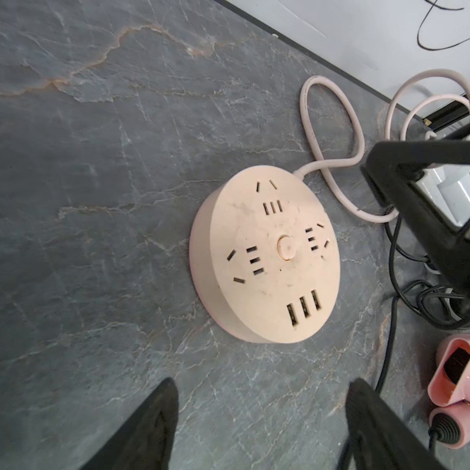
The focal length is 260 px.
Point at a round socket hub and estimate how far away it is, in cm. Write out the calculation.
Position in the image: (266, 261)
Endpoints: (264, 165), (264, 342)
Apparent size = 342 - 165 = 177 px
Actual size ≈ 10.3 cm
Distance = focal length · actual size / apparent size = 260 · 10.3 / 177 = 15.1 cm
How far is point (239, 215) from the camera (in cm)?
15.4
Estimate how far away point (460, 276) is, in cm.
12.0
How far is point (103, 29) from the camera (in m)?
0.160
